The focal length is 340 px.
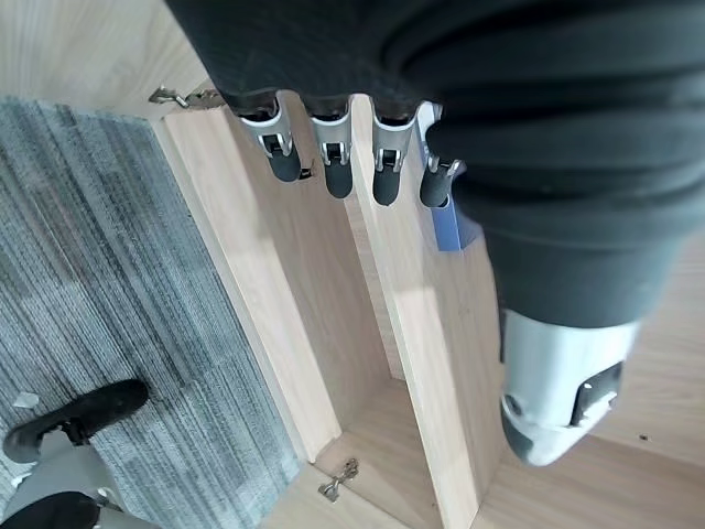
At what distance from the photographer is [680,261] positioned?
0.498 metres

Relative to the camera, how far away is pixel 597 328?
62 millimetres

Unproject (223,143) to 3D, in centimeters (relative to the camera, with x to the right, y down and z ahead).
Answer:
(-24.8, -25.4, 62.7)

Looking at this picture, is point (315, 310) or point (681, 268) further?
point (315, 310)

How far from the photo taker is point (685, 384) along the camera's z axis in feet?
1.853

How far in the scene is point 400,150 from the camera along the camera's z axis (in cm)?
15.2

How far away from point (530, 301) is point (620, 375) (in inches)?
1.09

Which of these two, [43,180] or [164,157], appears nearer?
[43,180]

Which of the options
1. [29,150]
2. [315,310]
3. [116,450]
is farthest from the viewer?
[315,310]

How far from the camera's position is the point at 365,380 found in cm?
94.6

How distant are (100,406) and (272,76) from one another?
2.177 ft

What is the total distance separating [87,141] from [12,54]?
0.661 ft

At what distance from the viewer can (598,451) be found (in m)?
0.677

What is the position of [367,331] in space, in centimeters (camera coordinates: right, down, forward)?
(2.0, 12.9, 93.8)

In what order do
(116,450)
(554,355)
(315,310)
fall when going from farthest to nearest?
1. (315,310)
2. (116,450)
3. (554,355)

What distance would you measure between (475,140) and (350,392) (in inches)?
35.66

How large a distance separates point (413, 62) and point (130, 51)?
0.446m

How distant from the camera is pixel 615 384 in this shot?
7.1cm

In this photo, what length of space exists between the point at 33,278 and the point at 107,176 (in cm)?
18.7

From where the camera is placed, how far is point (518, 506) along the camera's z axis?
630 millimetres

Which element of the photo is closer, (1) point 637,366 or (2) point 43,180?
(2) point 43,180

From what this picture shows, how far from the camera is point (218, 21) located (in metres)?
0.064

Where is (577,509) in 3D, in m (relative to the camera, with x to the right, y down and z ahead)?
(0.378, 0.392, 0.599)
